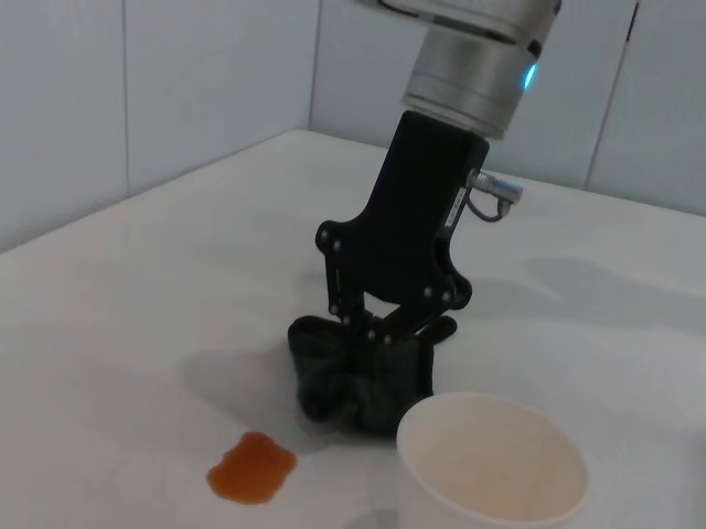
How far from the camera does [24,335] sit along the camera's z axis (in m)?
0.427

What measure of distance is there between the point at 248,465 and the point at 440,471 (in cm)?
10.9

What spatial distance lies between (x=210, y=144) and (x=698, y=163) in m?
0.582

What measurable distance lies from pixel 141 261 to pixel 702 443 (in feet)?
1.359

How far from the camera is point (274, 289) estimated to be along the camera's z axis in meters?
0.522

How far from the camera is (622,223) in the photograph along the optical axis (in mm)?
763

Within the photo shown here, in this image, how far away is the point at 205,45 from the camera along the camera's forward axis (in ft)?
2.299

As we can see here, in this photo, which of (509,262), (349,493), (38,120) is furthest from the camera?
(509,262)

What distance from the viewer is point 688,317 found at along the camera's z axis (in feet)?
1.864

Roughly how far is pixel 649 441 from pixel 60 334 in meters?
0.371

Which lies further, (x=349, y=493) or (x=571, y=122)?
(x=571, y=122)

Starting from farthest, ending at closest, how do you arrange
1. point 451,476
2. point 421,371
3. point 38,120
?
point 38,120 → point 421,371 → point 451,476

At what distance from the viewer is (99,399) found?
0.381 metres

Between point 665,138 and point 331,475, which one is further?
point 665,138

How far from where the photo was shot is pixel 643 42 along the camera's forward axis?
792 mm

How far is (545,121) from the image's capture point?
0.863 meters

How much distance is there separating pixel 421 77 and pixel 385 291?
107mm

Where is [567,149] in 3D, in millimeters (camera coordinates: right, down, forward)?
(283, -151, 862)

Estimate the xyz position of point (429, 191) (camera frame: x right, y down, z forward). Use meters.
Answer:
(0.040, -0.037, 0.323)

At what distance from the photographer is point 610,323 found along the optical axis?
542 millimetres

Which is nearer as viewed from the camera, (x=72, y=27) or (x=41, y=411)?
(x=41, y=411)

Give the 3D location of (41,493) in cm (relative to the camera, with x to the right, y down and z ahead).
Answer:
(-14.2, 10.5, 31.6)

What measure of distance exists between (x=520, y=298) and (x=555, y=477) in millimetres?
308
